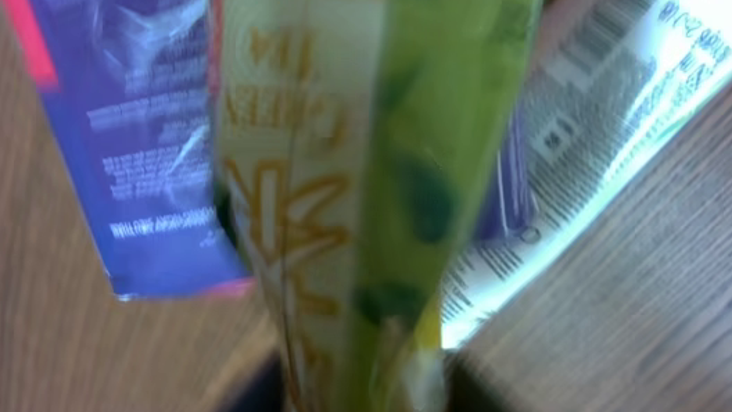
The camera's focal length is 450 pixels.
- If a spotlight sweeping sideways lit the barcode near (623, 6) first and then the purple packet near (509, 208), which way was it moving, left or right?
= left
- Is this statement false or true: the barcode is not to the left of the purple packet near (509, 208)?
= true
